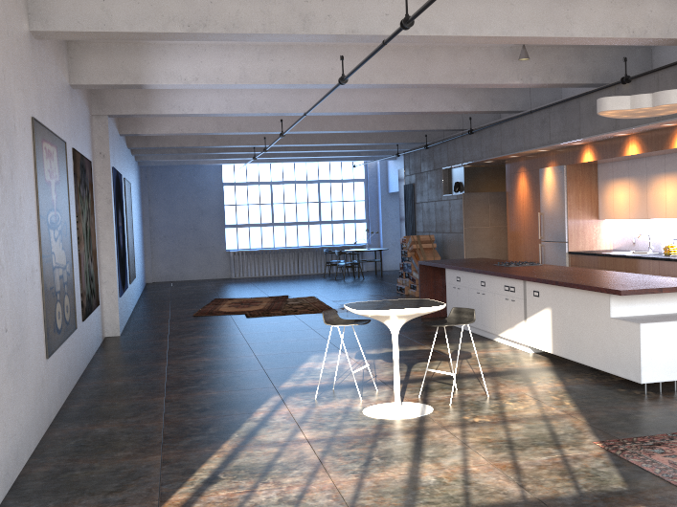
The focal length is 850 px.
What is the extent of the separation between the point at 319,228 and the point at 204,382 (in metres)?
18.3

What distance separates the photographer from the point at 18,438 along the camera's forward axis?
6.12 metres

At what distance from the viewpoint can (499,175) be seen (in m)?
17.3

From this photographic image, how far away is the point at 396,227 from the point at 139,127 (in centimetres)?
1257

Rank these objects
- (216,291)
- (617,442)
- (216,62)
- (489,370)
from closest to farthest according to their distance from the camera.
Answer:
(617,442), (489,370), (216,62), (216,291)

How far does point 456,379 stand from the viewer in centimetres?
875

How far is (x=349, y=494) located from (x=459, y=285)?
7.50 m

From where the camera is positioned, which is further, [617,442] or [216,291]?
[216,291]

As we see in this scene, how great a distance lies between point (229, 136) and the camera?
1937 cm

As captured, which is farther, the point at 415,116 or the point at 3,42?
the point at 415,116

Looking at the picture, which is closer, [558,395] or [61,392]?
[558,395]

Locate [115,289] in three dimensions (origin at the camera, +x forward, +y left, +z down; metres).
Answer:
(13.54, 3.51, 0.57)

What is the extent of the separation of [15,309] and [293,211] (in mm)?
21051

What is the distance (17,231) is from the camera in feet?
21.4

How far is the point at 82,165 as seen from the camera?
11.5 metres

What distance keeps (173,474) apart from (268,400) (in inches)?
92.4

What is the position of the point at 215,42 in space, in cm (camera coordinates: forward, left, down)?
(1069, 152, -263)

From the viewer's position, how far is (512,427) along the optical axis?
21.9 feet

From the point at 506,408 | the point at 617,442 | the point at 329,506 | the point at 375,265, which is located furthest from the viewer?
the point at 375,265

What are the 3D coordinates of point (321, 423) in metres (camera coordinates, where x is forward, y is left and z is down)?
(7.13, 0.14, 1.43)

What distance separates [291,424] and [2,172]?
3.00 meters

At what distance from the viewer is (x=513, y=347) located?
34.8 ft

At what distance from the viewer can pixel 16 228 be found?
650cm
